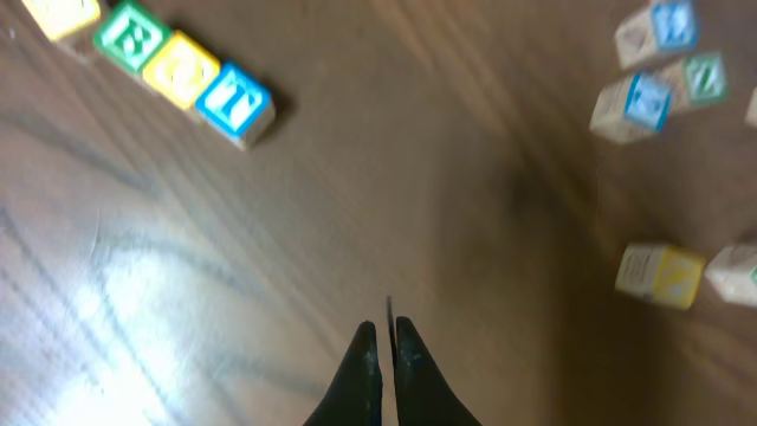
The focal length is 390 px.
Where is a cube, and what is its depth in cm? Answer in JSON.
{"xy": [629, 116], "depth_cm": 23.9}
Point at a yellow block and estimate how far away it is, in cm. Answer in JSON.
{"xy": [180, 72], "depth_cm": 20.1}
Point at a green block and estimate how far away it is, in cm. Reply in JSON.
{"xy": [133, 34], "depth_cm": 19.9}
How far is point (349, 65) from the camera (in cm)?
24.5
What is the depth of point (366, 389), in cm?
6.1
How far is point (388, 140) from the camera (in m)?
0.246
